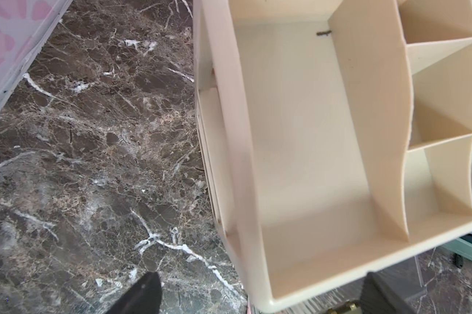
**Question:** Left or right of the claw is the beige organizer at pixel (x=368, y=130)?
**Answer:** right

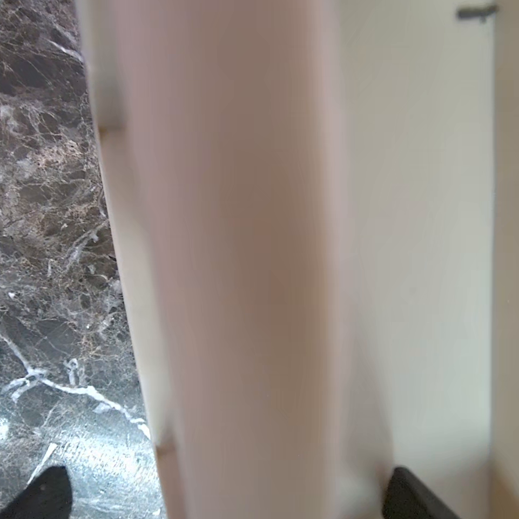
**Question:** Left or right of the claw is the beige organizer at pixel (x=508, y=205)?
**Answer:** right

